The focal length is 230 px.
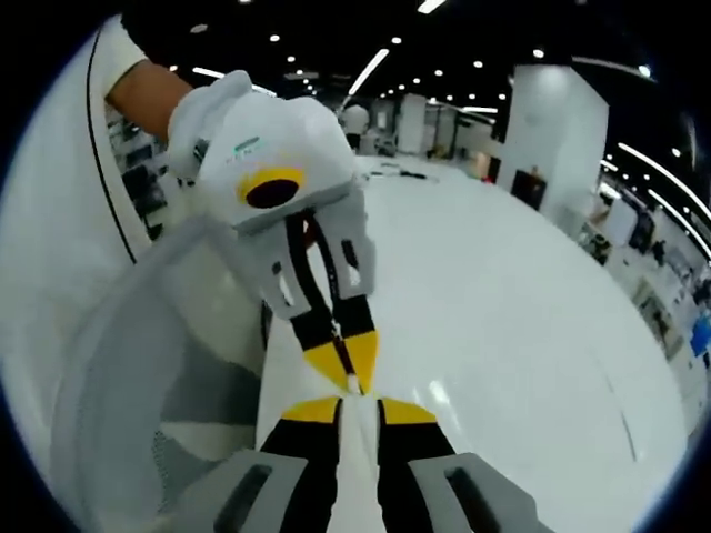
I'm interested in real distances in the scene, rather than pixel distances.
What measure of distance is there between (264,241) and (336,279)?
0.050m

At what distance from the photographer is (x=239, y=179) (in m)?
0.078

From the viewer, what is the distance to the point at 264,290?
0.462 ft

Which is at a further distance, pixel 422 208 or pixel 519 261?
pixel 422 208

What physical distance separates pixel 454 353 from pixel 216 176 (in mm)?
314

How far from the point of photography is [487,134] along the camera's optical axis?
3398 millimetres

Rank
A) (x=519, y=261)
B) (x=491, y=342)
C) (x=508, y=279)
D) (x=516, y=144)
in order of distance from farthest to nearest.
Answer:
(x=516, y=144), (x=519, y=261), (x=508, y=279), (x=491, y=342)

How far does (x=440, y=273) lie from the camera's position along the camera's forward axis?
0.425 m

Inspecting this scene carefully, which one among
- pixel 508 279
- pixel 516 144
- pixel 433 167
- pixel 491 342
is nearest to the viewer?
pixel 491 342

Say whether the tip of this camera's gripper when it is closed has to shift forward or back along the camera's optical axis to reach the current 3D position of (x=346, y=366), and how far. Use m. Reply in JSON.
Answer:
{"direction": "forward", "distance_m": 0.020}

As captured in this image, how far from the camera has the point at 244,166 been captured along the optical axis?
2.94 inches

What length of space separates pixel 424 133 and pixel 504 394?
17.555 feet

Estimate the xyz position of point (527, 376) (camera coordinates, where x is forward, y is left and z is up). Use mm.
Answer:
(250, -244, -134)

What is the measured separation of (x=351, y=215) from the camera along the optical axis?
133 millimetres

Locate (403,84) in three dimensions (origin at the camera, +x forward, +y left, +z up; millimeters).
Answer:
(3570, -1014, 4181)

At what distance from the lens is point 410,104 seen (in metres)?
3.803

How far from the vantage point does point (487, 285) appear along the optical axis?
40.8cm

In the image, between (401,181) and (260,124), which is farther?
(401,181)

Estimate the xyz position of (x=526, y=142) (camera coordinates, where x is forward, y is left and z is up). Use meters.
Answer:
(1.706, -1.851, 1.527)

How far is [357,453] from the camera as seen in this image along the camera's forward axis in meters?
0.185

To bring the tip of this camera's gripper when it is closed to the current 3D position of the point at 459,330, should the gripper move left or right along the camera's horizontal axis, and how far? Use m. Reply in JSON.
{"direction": "right", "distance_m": 0.141}

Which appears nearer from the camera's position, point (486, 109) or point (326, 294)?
point (326, 294)

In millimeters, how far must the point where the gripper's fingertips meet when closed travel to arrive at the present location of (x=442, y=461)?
79

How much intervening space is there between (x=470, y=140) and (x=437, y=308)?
4.951 metres

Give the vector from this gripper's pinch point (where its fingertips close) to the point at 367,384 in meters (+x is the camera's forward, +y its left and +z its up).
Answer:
(0.019, 0.004, -0.013)

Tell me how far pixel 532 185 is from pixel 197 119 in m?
2.601

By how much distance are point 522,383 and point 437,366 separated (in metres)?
0.136
